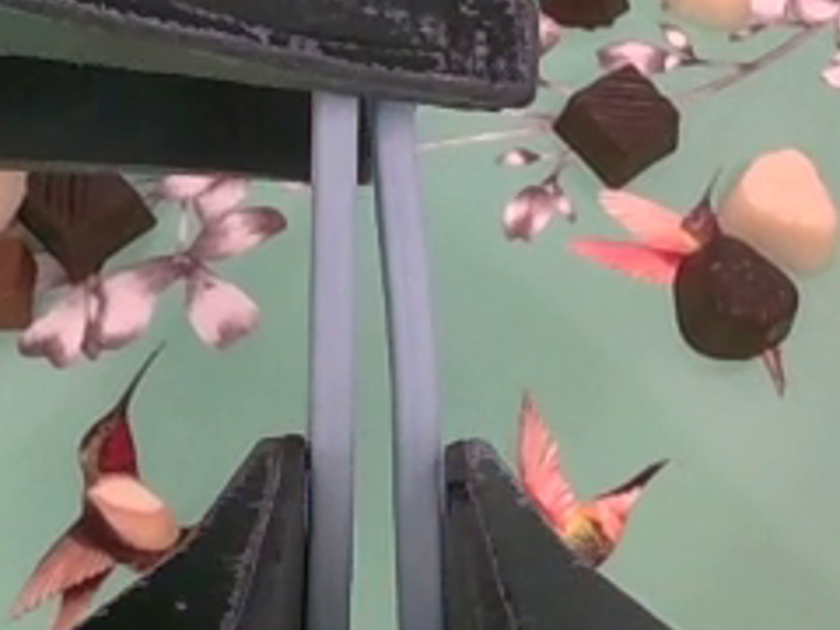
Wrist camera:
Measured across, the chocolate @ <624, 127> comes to 2.7 centimetres.
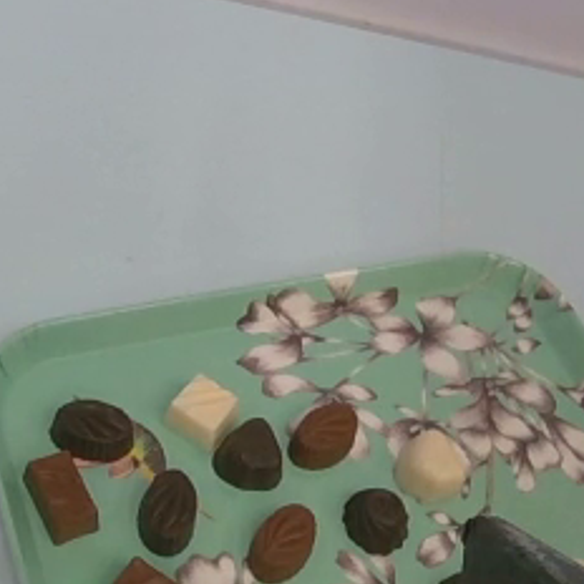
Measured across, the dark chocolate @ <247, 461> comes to 2.8 centimetres.
